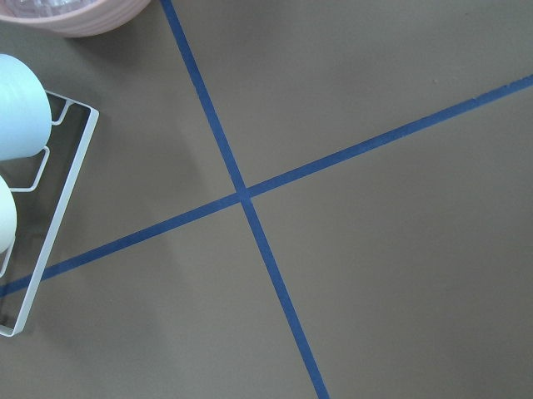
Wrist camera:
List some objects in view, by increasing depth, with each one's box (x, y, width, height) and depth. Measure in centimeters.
- white cup: [0, 54, 52, 106]; 26.1 cm
- white cup: [0, 176, 17, 78]; 27.1 cm
- pink bowl: [0, 0, 150, 37]; 29.1 cm
- white metal rack: [0, 91, 99, 246]; 36.7 cm

